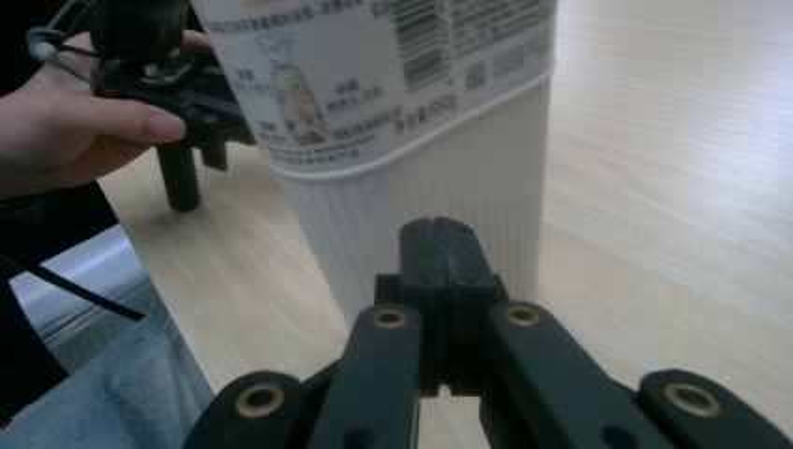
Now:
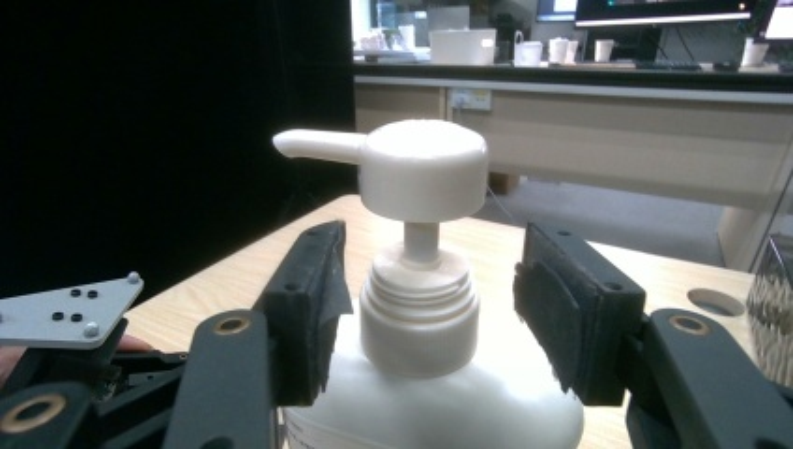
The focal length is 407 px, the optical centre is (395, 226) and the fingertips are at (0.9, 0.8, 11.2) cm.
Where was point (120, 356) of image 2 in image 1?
[189, 49]
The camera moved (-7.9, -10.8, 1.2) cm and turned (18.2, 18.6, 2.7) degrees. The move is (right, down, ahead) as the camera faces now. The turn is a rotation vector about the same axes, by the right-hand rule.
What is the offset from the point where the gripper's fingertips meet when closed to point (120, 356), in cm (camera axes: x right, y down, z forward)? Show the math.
In image 1: (189, 49)
Lens distortion: small
Corrected for the turn = (189, 49) rotated by (-18.2, -18.6, -2.7) degrees = (6, 178)
Disparity in y = 178 - 356 = -178 px
Pixels from centre = 178 - 226 = -48 px
Depth = (focal length * move down - pixels from centre * move ahead) / disparity = (407 * (-10.8) - (-48) * 1.2) / (-178) = (-4395.6 - (-57.6)) / (-178) = -4338 / (-178) = 24.4 cm
Right of the camera ≈ -16.6 cm
Down from the camera ≈ 7.9 cm
From the fingertips = (right, down, depth) - fingertips = (-16.6, 7.9, 24.4) - (0.9, 0.8, 11.2) = (-17.5, 7.1, 13.2) cm
Would the fingertips close on that exact spot? no
